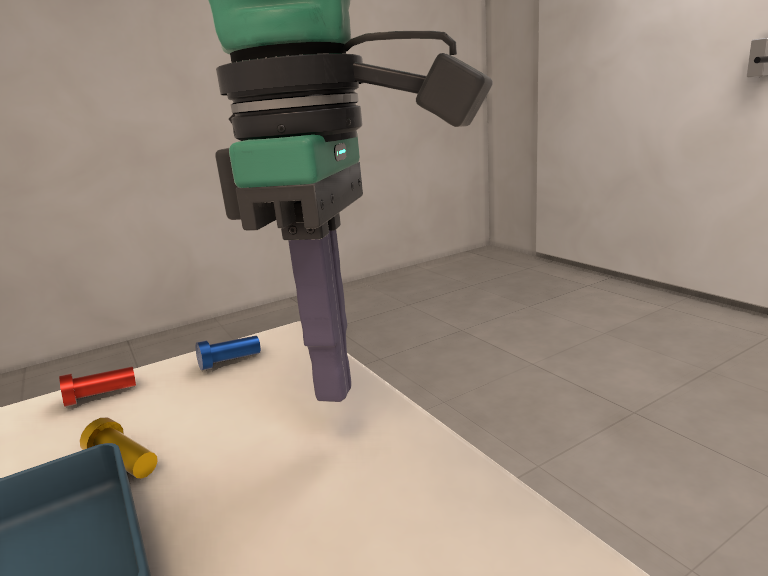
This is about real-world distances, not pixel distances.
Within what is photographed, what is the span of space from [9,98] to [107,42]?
47.7 centimetres

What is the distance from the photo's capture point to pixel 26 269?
241.6cm

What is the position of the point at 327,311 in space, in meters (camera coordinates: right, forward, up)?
(-0.030, 0.281, -0.013)

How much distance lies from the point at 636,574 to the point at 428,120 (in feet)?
10.993

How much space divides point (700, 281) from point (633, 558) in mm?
1761

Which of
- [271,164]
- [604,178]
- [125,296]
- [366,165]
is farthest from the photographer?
[366,165]

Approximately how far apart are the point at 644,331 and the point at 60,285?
8.869 ft

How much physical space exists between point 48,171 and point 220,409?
8.222 feet

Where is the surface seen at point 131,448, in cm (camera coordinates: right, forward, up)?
(-15.0, 31.3, -9.5)

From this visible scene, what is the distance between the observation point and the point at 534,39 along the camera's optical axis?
3.107 meters

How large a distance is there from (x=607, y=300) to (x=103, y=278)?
99.64 inches

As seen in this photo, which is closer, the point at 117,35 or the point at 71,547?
the point at 71,547

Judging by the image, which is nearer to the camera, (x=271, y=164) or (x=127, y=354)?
(x=271, y=164)

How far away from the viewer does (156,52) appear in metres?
2.478

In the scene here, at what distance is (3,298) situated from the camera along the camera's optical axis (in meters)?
2.396

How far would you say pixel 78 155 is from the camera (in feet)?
7.922

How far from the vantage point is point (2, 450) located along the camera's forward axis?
35.2 cm

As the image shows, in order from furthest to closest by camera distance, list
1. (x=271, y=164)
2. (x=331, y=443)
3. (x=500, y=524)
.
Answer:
1. (x=331, y=443)
2. (x=500, y=524)
3. (x=271, y=164)

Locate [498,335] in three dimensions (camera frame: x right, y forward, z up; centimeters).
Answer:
(52.4, 240.8, -21.7)

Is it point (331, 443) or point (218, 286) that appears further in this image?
point (218, 286)

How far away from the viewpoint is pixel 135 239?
103.34 inches

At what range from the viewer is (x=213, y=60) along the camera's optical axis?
2.614 meters

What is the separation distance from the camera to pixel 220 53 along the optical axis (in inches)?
103.28
